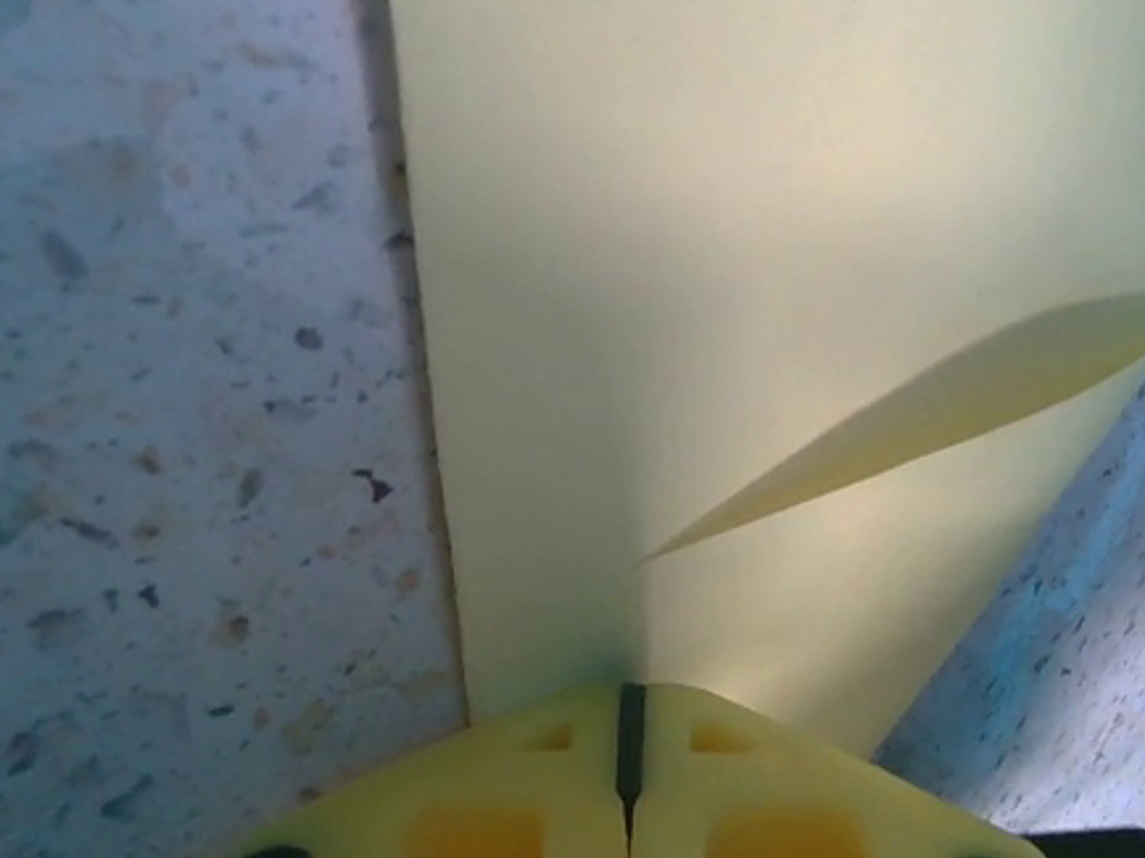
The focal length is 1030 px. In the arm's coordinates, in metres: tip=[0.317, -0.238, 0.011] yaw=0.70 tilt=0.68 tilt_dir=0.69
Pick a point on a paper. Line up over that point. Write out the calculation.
Paper: pixel (829, 128)
Spot straight below the gripper: (612, 722)
Gap right in the image ≈ 0.022 m
Gap up in the image ≈ 0.052 m
Image right, in the arm's axes = (cos(yaw), sin(yaw)) = (cos(0.70), sin(0.70)) = (0.765, 0.644)
Image up, in the arm's axes = (-sin(yaw), cos(yaw)) = (-0.644, 0.765)
Move = gap right × image right + gap up × image up = 0.022 × (0.765, 0.644) + 0.052 × (-0.644, 0.765) = (-0.017, 0.054) m
Target = tip + move = (0.317, -0.238) + (-0.017, 0.054) = (0.300, -0.184) m
Length of the move = √((-0.017)² + 0.054²) = 0.057 m
Lined up before moving (within 0.02 m)? 0.057 ≥ 0.02, so no
